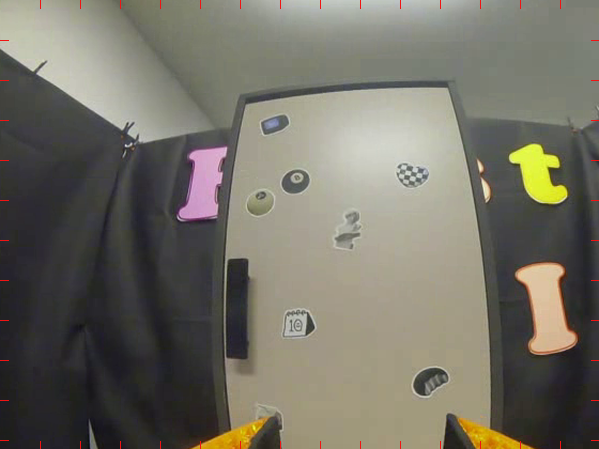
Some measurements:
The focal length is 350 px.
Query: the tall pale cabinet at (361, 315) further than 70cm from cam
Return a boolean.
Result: False
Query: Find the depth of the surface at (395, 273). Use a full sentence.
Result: The depth of the surface at (395, 273) is 40.5cm.
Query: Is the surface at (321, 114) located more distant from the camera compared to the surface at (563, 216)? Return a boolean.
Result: False
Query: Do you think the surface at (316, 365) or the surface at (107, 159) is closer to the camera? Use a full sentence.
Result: Of the surface at (107, 159) and the surface at (316, 365), the one nearer the lens is the surface at (316, 365).
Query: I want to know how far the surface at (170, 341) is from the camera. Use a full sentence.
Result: In camera coordinates, the surface at (170, 341) has a depth of 92.9cm.
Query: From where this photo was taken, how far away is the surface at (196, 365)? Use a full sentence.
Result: In camera coordinates, the surface at (196, 365) has a depth of 88.8cm.
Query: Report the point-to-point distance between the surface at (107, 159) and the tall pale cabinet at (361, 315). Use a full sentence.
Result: The segment joining the surface at (107, 159) and the tall pale cabinet at (361, 315) has a length of 131.6cm.
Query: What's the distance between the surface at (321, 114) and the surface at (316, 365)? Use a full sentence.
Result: distance from the surface at (321, 114) to the surface at (316, 365) is roughly 43.0cm
